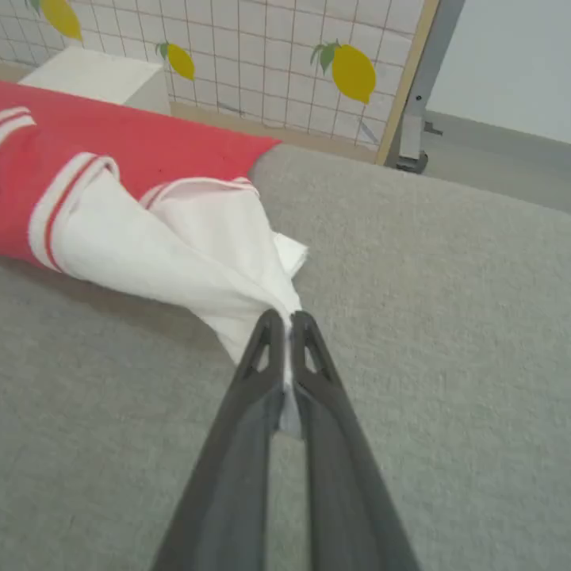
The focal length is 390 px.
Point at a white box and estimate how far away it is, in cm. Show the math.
Pixel: (98, 78)
Opposite edges: (45, 62), (166, 88)
Size in pixels = sqrt((166 - 45)**2 + (88 - 62)**2) = 124 px
Actual size ~ 24.8 cm
Depth = focal length * actual size / size in pixels = 390 * 24.8 / 124 = 78.0 cm
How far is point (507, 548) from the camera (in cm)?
15.0
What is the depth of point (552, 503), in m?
0.160
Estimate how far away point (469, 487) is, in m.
0.161
